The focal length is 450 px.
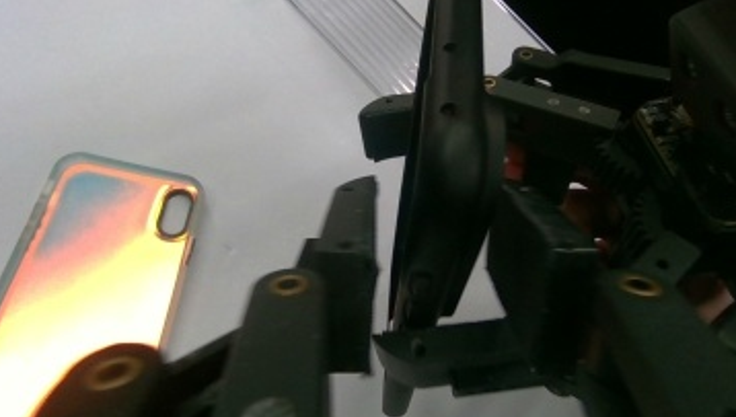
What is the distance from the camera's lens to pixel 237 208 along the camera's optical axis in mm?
269

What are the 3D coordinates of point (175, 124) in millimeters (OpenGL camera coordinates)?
(-118, 52, -280)

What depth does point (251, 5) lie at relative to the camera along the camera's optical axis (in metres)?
0.345

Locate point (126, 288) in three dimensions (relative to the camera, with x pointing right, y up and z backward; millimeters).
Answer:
(-121, -40, -229)

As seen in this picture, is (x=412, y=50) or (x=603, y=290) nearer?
(x=603, y=290)

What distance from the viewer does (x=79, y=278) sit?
0.733ft

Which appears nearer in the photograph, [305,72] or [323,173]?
[323,173]

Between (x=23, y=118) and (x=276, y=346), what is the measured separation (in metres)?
0.264

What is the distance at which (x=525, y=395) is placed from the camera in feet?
0.920

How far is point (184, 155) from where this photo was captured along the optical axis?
27.2 centimetres

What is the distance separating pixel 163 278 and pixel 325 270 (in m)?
0.186

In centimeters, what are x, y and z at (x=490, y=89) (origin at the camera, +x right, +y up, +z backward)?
(4.3, 4.2, -15.6)

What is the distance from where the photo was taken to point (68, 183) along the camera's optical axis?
241 mm

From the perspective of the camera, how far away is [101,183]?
0.812 ft

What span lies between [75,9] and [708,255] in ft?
1.165

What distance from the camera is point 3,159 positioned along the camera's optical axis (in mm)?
236

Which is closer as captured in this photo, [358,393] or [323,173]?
[358,393]

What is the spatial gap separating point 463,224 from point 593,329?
0.029 metres

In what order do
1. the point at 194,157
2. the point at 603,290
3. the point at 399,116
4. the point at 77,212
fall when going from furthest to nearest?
the point at 194,157 > the point at 77,212 > the point at 399,116 > the point at 603,290

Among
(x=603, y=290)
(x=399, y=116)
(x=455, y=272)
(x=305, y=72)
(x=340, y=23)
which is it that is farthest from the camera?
(x=340, y=23)

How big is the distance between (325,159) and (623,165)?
0.204 m

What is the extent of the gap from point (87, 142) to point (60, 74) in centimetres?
4.9

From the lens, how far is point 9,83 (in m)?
0.255
